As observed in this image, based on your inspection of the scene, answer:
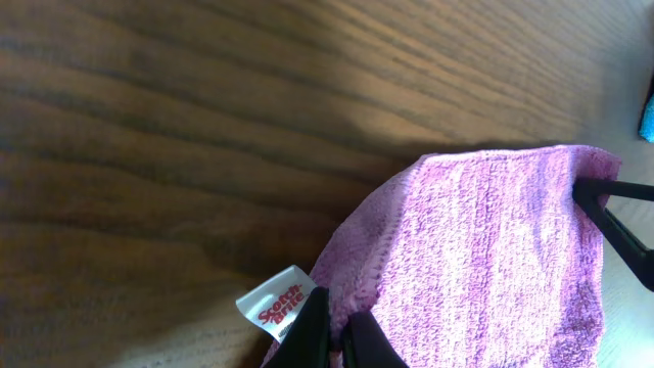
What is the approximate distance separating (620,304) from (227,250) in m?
0.471

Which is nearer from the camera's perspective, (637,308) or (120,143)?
(120,143)

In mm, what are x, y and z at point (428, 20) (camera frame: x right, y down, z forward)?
(42, -69, 140)

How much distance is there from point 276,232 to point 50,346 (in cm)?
6.1

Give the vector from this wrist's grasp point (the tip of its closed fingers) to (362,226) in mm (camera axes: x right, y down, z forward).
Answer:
(12, -19, 21)

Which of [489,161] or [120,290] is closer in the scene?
[120,290]

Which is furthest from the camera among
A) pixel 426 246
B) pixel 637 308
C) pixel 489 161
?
pixel 637 308

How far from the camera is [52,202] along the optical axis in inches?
2.89

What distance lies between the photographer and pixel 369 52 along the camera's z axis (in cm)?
12.3

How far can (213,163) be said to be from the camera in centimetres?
9.3

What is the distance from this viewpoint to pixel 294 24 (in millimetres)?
104

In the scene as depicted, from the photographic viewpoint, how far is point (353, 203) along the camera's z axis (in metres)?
0.126

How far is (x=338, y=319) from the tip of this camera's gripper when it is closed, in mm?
22

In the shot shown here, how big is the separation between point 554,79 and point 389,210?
18.0cm

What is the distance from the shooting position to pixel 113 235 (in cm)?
8.1

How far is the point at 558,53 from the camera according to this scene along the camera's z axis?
0.218 m

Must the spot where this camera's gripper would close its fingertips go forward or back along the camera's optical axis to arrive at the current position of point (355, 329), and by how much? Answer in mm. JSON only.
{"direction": "back", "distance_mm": 28}

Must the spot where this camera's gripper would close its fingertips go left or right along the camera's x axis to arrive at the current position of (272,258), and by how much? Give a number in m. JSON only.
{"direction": "left", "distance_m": 0.018}

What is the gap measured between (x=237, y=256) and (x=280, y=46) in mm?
65

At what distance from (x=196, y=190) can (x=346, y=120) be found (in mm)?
57

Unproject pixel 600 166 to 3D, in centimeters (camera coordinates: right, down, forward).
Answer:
(20.1, -1.4, 24.4)

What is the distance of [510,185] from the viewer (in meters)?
0.188

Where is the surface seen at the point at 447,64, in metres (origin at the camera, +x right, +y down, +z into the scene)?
(0.053, -0.054, 0.150)

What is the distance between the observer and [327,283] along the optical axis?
10.6 centimetres

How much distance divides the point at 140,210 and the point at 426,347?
136 millimetres

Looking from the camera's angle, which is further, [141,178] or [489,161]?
[489,161]

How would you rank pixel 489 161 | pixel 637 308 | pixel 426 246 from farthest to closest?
pixel 637 308 → pixel 489 161 → pixel 426 246
